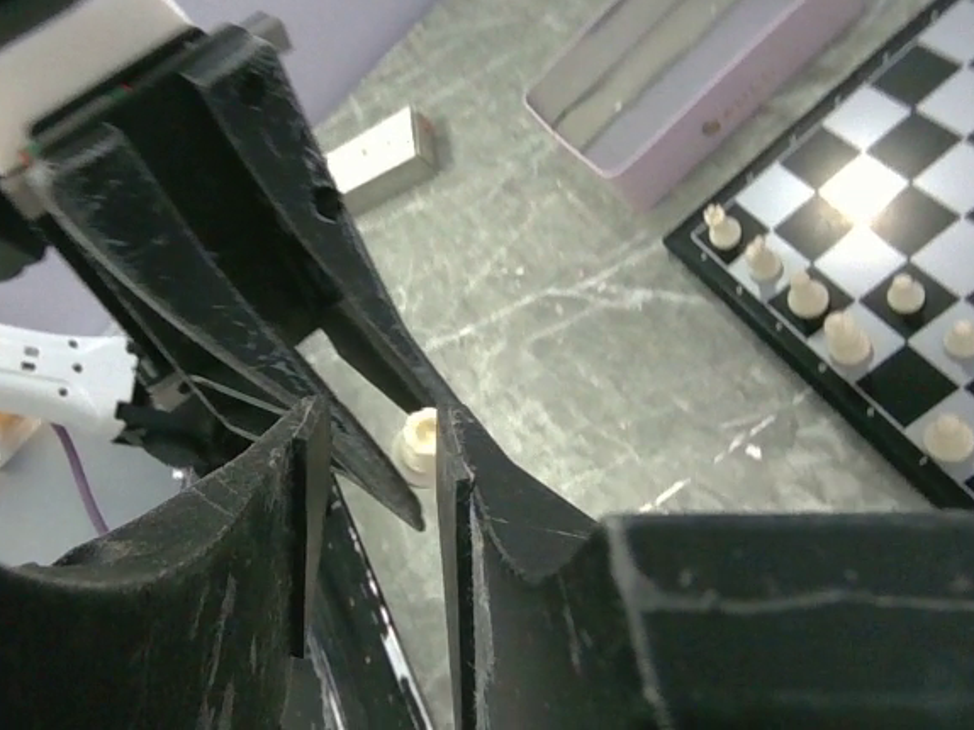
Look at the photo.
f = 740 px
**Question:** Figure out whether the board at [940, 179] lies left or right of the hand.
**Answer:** Right

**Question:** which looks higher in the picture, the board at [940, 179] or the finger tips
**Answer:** The board at [940, 179]

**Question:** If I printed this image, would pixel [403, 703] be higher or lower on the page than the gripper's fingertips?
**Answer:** Lower

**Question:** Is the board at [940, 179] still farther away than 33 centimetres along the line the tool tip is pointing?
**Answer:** No

